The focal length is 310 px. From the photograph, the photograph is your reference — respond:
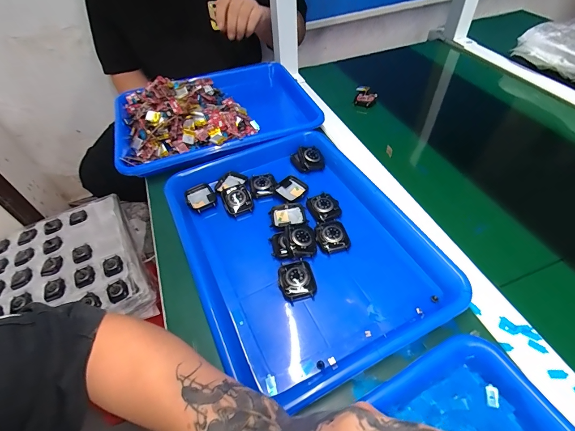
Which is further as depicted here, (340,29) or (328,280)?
(340,29)

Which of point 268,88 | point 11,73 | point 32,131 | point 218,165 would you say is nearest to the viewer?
point 218,165

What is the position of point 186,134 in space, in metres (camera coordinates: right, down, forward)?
(-0.157, -0.126, 0.488)

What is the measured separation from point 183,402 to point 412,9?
1.472 metres

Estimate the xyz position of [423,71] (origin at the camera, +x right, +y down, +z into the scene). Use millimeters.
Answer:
(356, -378, 818)

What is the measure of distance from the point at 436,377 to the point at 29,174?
4.415ft

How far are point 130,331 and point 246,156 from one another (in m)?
0.278

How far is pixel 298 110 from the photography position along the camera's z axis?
711mm

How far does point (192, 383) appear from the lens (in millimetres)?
229

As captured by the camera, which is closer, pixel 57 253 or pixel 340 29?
pixel 57 253

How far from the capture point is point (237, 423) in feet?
0.656

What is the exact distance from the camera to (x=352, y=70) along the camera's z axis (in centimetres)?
76.4

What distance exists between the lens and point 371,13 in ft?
3.857

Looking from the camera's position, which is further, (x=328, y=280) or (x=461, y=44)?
(x=461, y=44)

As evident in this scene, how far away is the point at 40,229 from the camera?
0.737 m

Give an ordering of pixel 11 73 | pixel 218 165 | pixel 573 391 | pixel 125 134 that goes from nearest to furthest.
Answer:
1. pixel 573 391
2. pixel 218 165
3. pixel 125 134
4. pixel 11 73

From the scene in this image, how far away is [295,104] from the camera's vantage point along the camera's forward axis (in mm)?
704

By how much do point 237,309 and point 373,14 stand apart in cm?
126.7

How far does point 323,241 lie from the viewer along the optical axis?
371 millimetres

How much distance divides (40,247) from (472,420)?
2.762ft

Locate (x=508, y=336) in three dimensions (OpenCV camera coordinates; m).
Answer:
(0.215, 0.118, 0.303)

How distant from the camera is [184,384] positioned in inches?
9.02

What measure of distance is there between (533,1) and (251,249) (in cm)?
184.5
